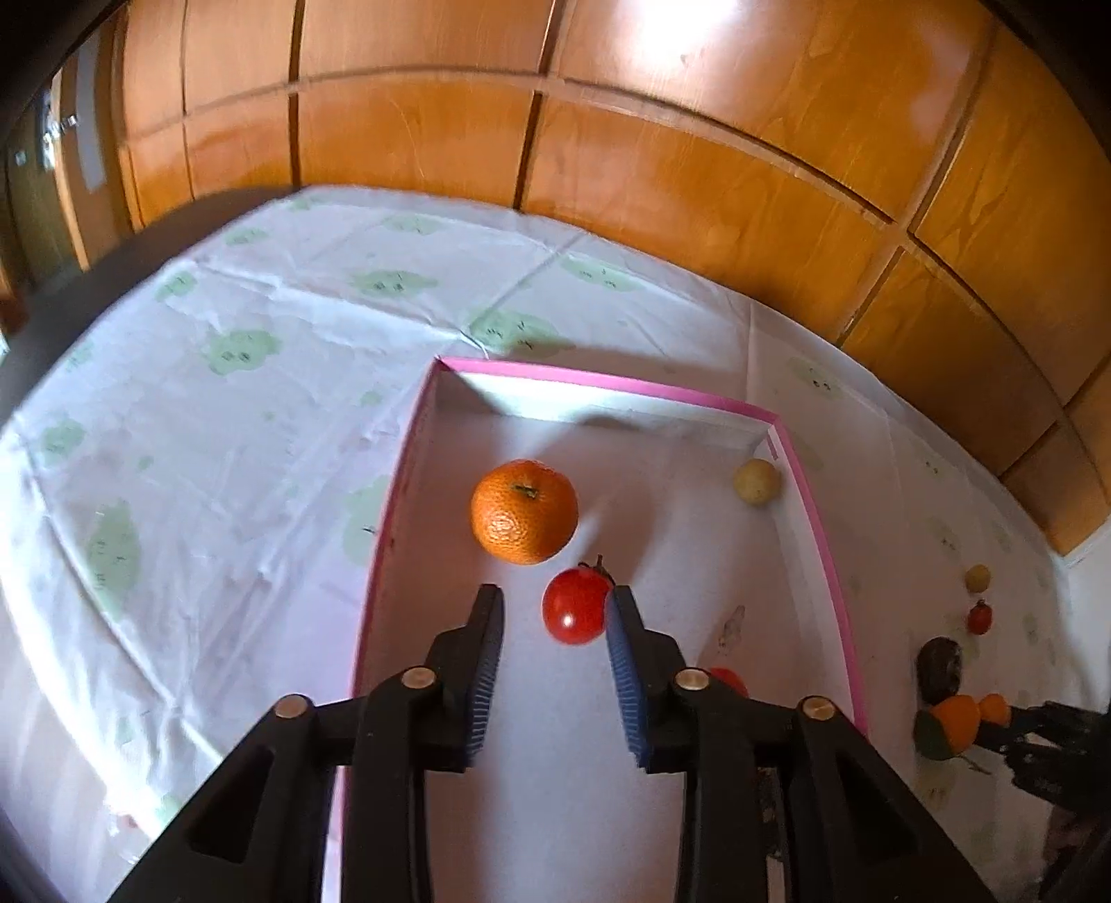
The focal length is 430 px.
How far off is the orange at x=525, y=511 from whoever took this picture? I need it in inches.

5.6 inches

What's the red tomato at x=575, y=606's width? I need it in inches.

1.0 inches

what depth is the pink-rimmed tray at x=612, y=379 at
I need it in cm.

20.3 centimeters

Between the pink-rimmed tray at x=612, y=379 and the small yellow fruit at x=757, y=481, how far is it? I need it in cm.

8.9 centimeters

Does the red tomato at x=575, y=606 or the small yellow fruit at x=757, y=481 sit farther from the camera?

The small yellow fruit

